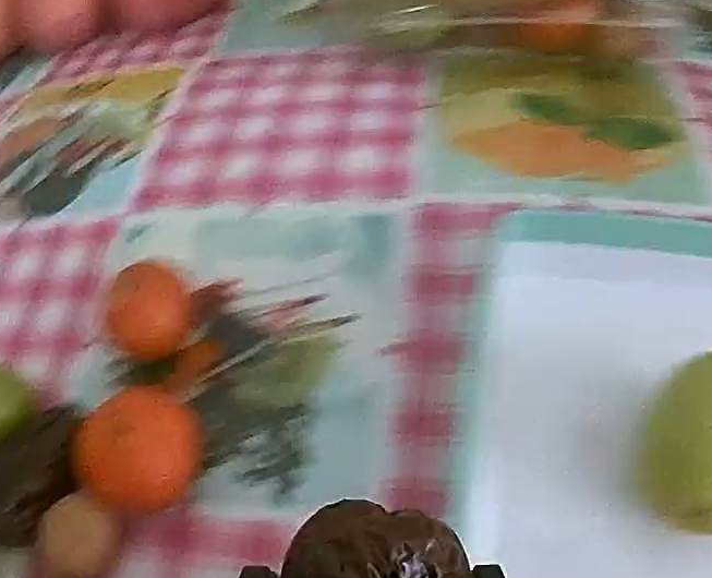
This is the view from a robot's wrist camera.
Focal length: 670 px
Query: Could you check if the tabletop @ (303, 123) is closer to the camera than 5.3 inches?
Result: No
Query: From the camera, how far is the surface at (530, 337)?
Result: 8.3 inches
Query: What's the distance from my viewpoint to the pear @ (707, 445)?
Result: 5.8 inches
